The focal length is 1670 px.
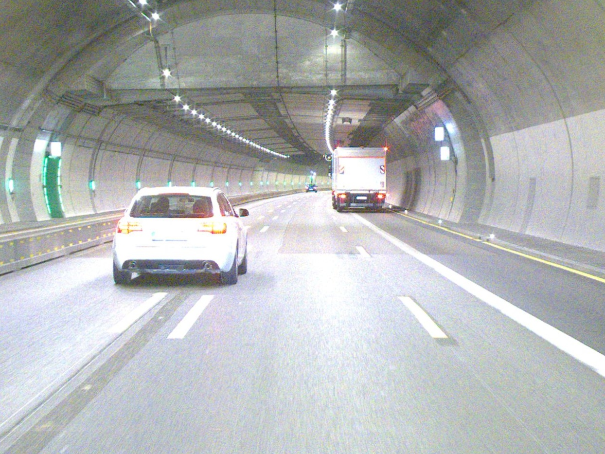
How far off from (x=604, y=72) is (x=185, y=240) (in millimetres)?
14648

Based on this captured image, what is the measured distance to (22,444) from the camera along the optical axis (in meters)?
9.63

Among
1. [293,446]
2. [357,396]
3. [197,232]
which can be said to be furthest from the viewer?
[197,232]

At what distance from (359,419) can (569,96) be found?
30.4 meters

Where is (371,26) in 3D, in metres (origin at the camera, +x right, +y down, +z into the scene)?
(2.49, -7.15, 59.75)

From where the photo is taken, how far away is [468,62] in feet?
175

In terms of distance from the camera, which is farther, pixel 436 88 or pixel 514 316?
pixel 436 88

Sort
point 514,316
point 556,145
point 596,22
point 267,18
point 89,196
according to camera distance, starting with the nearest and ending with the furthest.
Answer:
1. point 514,316
2. point 596,22
3. point 556,145
4. point 267,18
5. point 89,196

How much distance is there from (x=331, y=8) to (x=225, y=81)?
24.7ft

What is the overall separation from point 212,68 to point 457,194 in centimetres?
1221

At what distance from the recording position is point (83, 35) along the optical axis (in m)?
53.9

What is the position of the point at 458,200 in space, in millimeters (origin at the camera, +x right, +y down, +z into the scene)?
(6535, -1101, 69846)

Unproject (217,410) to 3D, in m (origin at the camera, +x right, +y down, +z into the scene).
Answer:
(-0.57, 1.21, 11.07)

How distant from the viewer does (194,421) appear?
1058 cm

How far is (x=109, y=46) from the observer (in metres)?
59.6

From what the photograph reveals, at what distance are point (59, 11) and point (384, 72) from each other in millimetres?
19782

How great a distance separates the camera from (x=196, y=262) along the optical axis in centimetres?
2290

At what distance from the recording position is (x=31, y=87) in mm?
54062

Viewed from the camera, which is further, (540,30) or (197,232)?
(540,30)

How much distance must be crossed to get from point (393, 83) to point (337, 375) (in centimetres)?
5336

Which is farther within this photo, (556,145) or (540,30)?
(556,145)

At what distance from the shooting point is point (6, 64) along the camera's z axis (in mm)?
47909

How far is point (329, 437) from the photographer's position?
1011 cm
